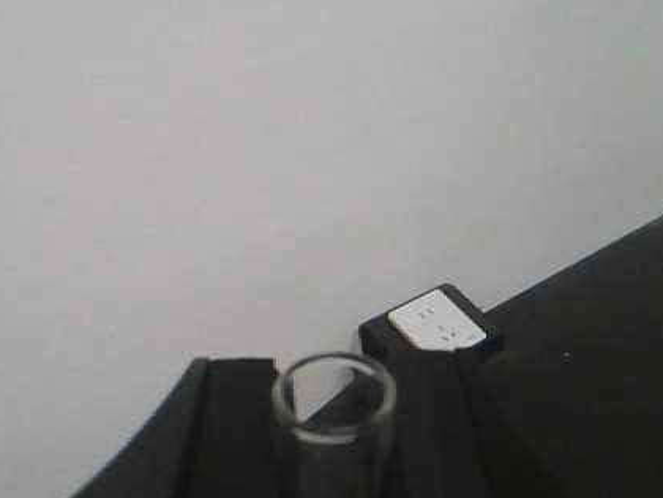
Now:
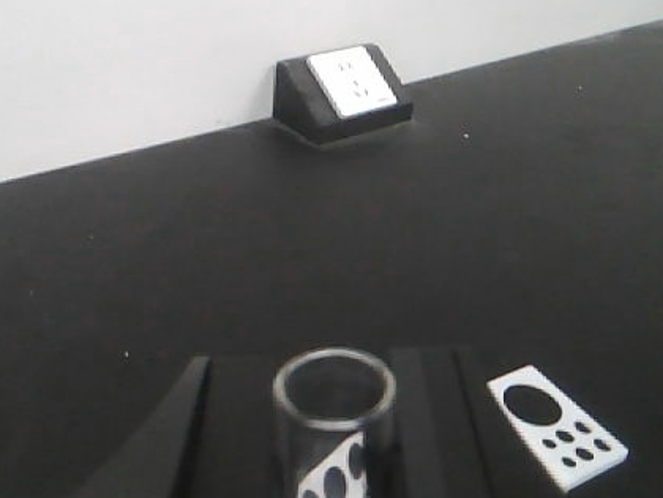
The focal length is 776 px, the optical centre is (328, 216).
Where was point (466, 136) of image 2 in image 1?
[567, 355]
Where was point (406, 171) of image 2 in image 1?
[516, 409]
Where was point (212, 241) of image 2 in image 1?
out of view
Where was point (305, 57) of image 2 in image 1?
[385, 314]
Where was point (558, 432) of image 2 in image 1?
out of view
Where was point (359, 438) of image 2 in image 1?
moved
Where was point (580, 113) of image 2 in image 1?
out of view
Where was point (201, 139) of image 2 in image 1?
hidden
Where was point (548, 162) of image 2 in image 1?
[661, 365]
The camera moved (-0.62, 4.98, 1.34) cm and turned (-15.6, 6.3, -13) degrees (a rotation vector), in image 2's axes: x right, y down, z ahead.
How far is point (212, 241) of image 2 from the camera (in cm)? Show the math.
Match in image 1: out of view, so can't triangulate
Depth ≈ 68.9 cm
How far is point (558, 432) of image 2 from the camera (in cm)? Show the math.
Match in image 1: out of view, so can't triangulate
Depth ≈ 41.2 cm
